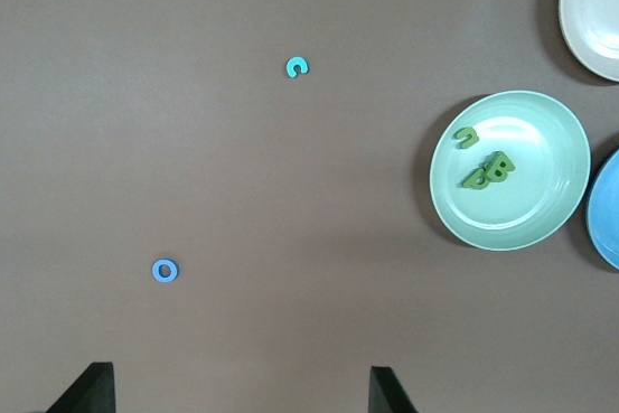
- Depth estimate for the green plate at pixel (531, 150), please.
- 0.55 meters.
- Could you tell me the width of the green plate at pixel (531, 150)?
- 0.19 meters.
